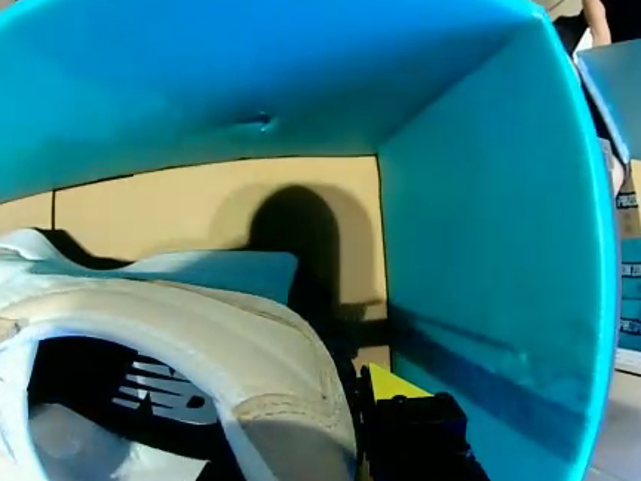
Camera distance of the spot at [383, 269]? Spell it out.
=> Eighteen centimetres
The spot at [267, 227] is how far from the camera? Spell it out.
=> Seventeen centimetres
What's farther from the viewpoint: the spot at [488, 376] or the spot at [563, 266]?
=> The spot at [488, 376]
